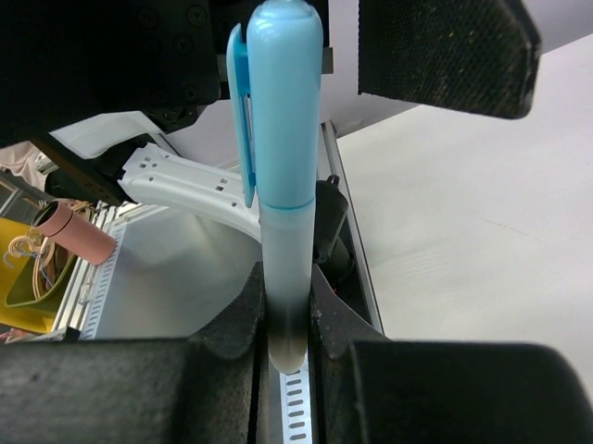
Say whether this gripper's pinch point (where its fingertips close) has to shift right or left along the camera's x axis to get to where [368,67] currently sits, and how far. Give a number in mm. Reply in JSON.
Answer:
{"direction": "right", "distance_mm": 25}

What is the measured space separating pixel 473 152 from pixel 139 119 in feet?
1.38

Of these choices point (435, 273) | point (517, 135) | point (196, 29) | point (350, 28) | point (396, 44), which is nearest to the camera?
point (396, 44)

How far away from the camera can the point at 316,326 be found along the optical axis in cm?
8.7

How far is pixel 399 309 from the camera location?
0.41 m

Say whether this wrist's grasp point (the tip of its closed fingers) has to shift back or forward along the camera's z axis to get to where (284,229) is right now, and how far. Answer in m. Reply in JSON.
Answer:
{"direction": "back", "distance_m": 0.058}

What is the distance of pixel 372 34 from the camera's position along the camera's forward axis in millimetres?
108

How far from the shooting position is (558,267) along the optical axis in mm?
365

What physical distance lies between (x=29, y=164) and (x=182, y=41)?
1488mm

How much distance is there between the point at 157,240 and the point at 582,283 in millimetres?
639

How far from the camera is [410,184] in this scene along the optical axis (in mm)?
508

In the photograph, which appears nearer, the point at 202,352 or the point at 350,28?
the point at 202,352

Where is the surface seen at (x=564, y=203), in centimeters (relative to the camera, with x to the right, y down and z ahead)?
(30.1, -2.1, 39.9)

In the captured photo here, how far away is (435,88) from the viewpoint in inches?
3.18

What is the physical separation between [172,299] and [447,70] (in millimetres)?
573

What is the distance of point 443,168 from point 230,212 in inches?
11.94

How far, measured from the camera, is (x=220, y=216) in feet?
1.32

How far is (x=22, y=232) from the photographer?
131.0 centimetres

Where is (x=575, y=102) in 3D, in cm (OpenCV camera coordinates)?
(36.8, -15.8, 46.9)

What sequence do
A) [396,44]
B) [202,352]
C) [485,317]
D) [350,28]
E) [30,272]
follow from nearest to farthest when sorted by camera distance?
[202,352], [396,44], [485,317], [350,28], [30,272]

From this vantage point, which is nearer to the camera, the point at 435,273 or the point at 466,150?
the point at 435,273

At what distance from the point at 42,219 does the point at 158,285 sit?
257 mm

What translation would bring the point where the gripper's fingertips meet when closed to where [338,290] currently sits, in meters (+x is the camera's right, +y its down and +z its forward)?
(0.056, 0.064, 0.302)

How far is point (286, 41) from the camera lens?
0.208ft

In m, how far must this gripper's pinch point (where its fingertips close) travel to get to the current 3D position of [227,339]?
0.07

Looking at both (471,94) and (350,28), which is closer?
(471,94)

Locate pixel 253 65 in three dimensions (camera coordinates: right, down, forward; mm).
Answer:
(-8, -30, 68)
